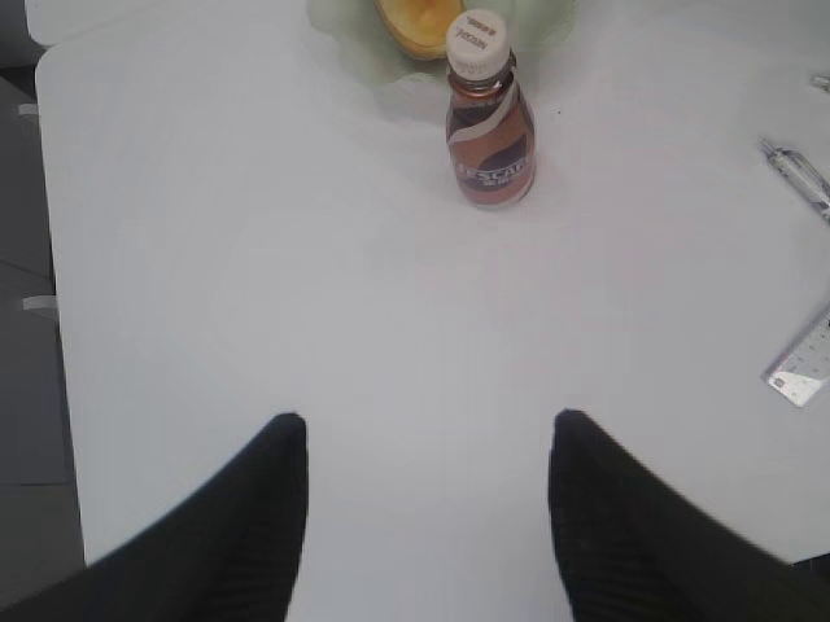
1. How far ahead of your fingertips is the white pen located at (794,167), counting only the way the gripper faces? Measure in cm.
33.4 centimetres.
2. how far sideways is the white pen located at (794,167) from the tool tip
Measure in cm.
25.0 centimetres to the right.
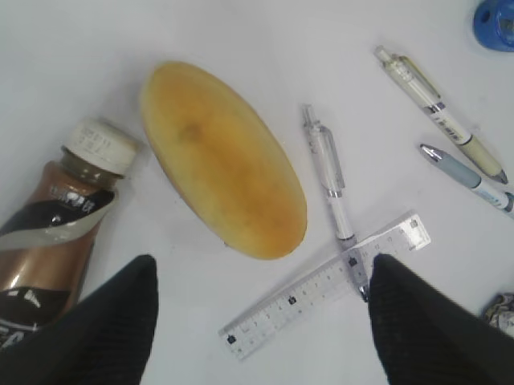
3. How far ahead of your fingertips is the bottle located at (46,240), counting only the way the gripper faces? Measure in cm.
6.2 centimetres.
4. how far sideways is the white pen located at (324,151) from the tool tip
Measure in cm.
4.0 centimetres to the right.
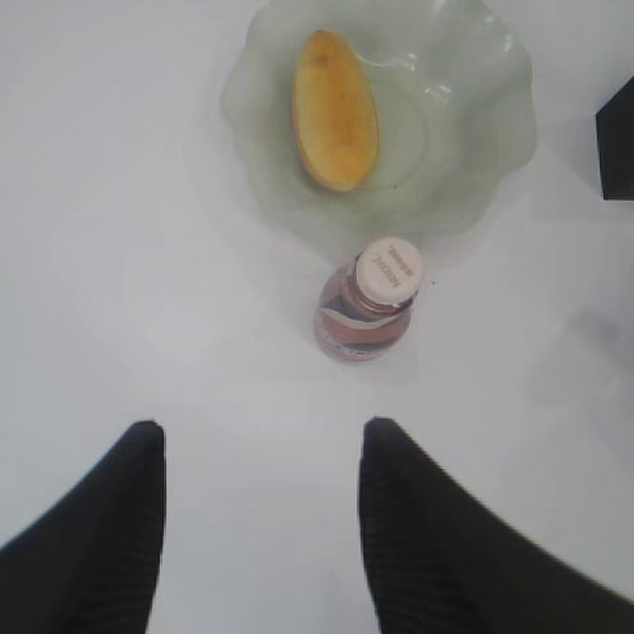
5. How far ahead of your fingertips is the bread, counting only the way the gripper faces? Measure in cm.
36.0 centimetres.
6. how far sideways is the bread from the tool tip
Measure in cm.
5.2 centimetres to the right.
